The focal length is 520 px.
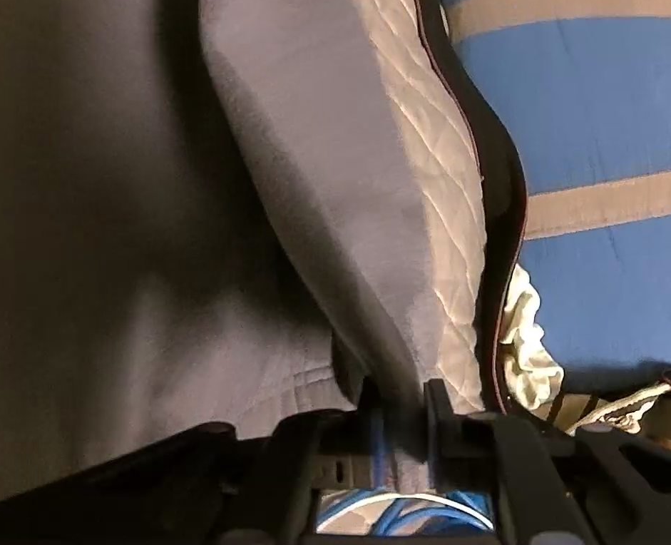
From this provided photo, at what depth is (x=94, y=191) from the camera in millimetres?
136

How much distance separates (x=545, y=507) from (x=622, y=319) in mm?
455

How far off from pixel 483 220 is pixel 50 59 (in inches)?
14.90

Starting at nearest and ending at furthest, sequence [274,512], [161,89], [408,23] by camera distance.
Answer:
[274,512]
[161,89]
[408,23]

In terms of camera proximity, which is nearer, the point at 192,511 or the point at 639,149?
the point at 192,511

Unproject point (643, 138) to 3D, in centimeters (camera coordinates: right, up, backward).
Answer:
(29.3, 12.9, -43.5)

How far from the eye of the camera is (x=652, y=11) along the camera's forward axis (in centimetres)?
42.9

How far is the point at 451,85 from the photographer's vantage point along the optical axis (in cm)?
43.8

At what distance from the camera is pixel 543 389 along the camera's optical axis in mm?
436

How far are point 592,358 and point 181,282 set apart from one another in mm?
425

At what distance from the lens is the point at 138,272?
14.6cm

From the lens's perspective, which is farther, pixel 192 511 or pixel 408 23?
pixel 408 23

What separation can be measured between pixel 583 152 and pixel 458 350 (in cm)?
22.9

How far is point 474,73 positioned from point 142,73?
1.362ft

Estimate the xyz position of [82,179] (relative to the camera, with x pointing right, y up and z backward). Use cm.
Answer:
(-7.0, 2.5, -13.2)

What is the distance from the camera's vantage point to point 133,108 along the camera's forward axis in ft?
0.473

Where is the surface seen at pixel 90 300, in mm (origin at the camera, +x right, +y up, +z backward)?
(-67, -8, -133)

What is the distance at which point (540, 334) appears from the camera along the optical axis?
0.443m

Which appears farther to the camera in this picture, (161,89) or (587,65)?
(587,65)

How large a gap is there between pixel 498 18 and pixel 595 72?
113 mm

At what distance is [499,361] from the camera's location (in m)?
0.423

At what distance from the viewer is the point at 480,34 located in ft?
1.581

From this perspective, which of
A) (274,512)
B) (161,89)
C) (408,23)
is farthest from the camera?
(408,23)
